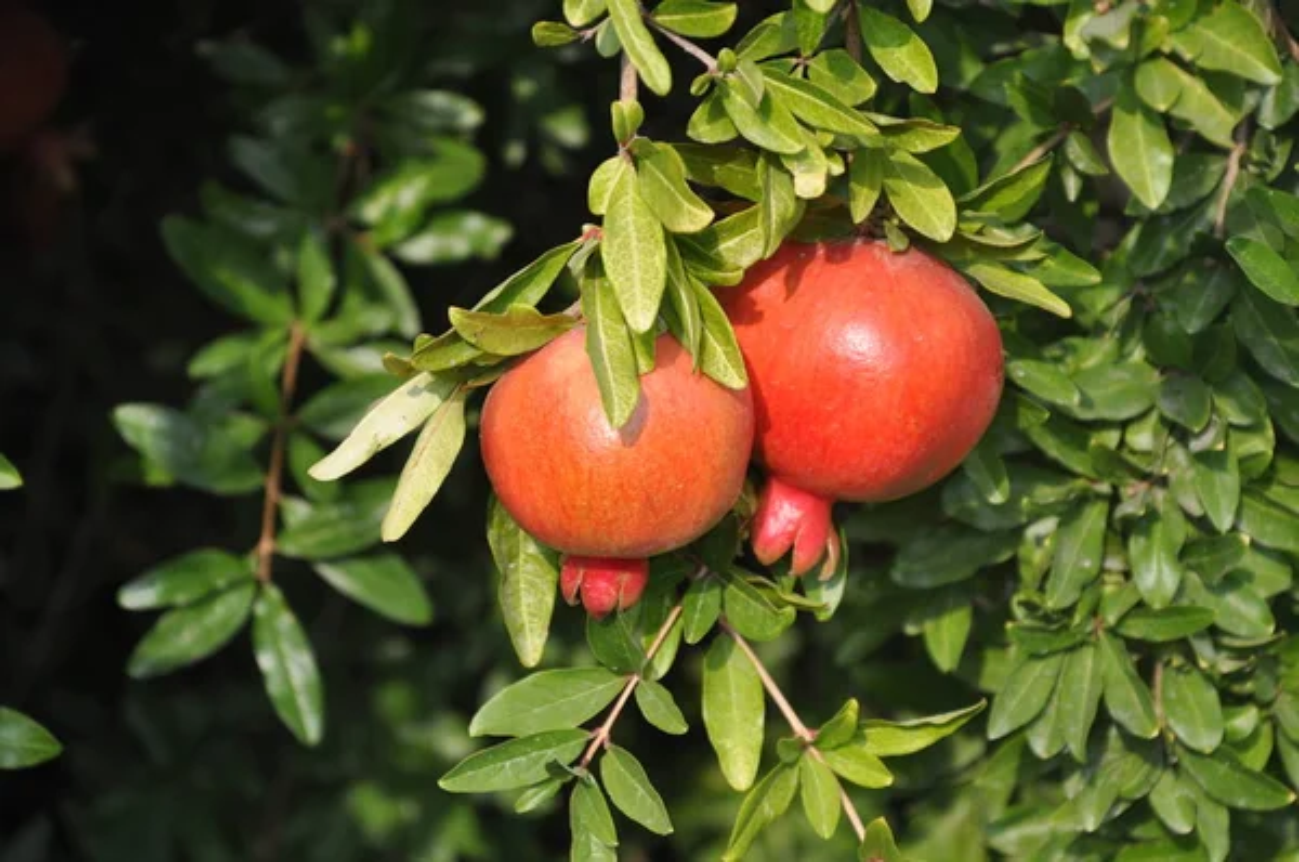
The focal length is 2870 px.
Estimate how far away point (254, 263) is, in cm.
109.6
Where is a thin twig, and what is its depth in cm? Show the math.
Position in the image: (278, 451)
Edges: (260, 579), (297, 321)
Apparent span = sqrt((297 - 260)^2 + (579 - 321)^2) = 261 px
True span ≈ 9.9 cm
Distance from the camera = focal length * true span / apparent span = 2870 * 9.9 / 261 = 108.9 cm
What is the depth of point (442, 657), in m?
1.24
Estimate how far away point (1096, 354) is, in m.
0.92
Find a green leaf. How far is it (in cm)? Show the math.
Position in the image: (522, 583)
Edges: (494, 497), (535, 665)
Apparent span = sqrt((535 - 494)^2 + (665 - 497)^2) = 173 px
True span ≈ 5.2 cm
Distance from the camera = focal length * true span / apparent span = 2870 * 5.2 / 173 = 86.3 cm
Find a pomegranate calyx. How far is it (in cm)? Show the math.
Position in the image: (793, 527)
Edges: (765, 486), (817, 562)
Apparent span = sqrt((817 - 765)^2 + (562 - 486)^2) = 92 px
True span ≈ 2.7 cm
Distance from the camera = focal length * true span / apparent span = 2870 * 2.7 / 92 = 84.2 cm
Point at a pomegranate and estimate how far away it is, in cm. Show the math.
Position in the image: (856, 384)
Edges: (791, 570), (912, 250)
Apparent span = sqrt((912 - 791)^2 + (570 - 250)^2) = 342 px
True span ≈ 9.7 cm
Distance from the camera = focal length * true span / apparent span = 2870 * 9.7 / 342 = 81.4 cm
